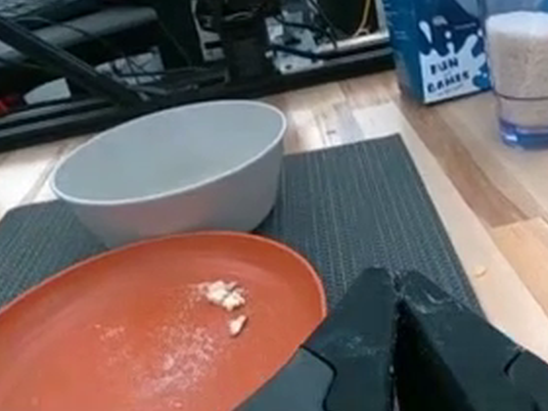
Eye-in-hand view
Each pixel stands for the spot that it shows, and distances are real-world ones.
**How distant is the point at x=98, y=351 from the point at x=515, y=278?**
23.7 cm

**the depth at the point at x=278, y=269?**
37.1 cm

**For this image, determine the depth of the point at x=368, y=194.**
47.6 cm

**Find the distance between the point at x=278, y=269 and the point at x=492, y=384.**
30.8 cm

**Judging from the image, how far is the point at x=247, y=361 from the point at x=368, y=194?**
18.9 cm

**Say the depth of the point at x=98, y=351.**
36.7 cm

**Range to the point at x=492, y=384?**
6.5 cm

